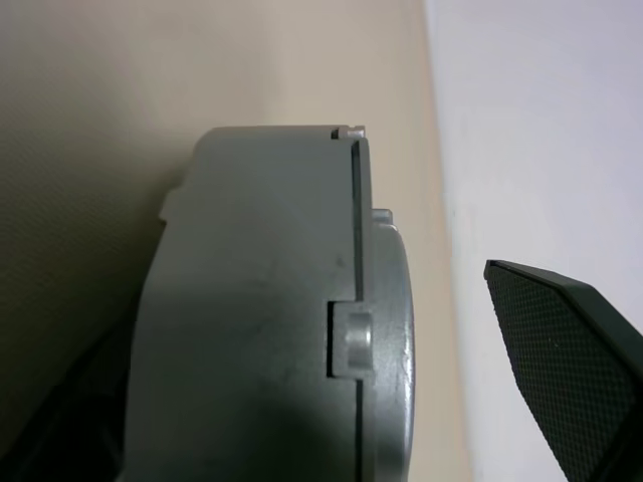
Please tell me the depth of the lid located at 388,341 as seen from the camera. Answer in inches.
Roughly 2.5 inches from the viewpoint.
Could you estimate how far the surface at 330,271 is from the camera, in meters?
Roughly 0.064 meters from the viewpoint.
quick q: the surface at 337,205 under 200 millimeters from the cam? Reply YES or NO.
YES
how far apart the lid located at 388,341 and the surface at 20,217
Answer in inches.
Around 2.8 inches.
